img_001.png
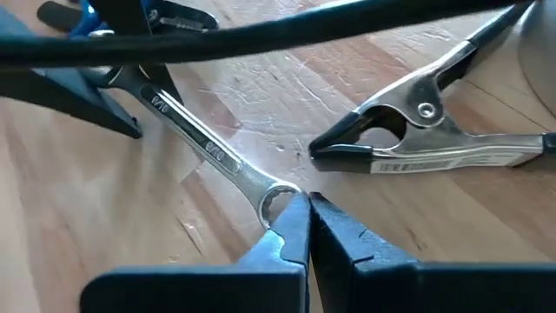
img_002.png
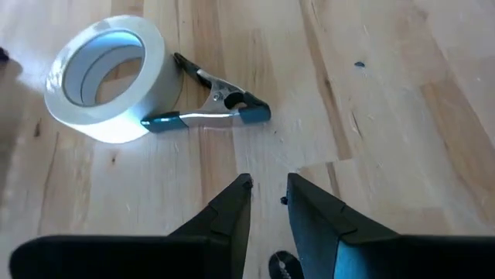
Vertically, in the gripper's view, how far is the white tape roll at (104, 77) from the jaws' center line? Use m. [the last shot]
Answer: Up by 0.029m
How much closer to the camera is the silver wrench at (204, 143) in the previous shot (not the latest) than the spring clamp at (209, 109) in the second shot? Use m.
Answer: 0.072m
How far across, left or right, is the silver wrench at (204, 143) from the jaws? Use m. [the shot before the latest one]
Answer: Left by 0.046m
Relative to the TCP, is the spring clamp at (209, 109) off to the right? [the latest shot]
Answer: No
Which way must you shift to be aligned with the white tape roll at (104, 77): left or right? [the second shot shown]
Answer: Left
